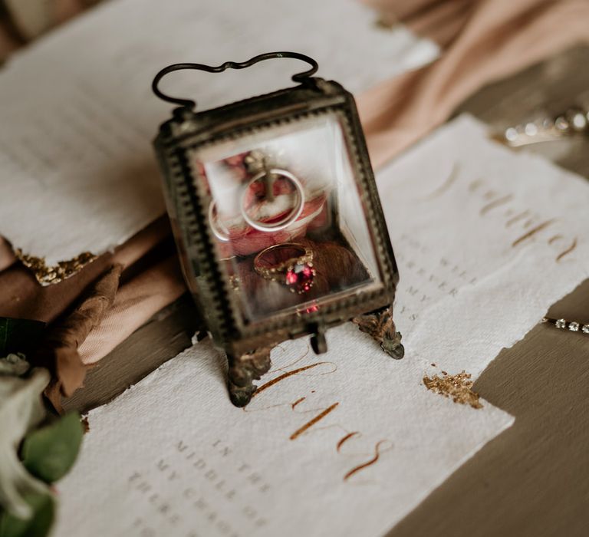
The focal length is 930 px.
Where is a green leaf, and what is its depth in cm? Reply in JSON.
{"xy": [53, 448], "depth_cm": 27.6}
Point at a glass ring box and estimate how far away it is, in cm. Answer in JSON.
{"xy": [276, 221], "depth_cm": 31.4}
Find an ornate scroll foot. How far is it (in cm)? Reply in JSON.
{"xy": [247, 374], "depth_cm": 30.0}
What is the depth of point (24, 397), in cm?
27.7
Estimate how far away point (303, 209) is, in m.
0.314
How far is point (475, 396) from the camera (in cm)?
30.7
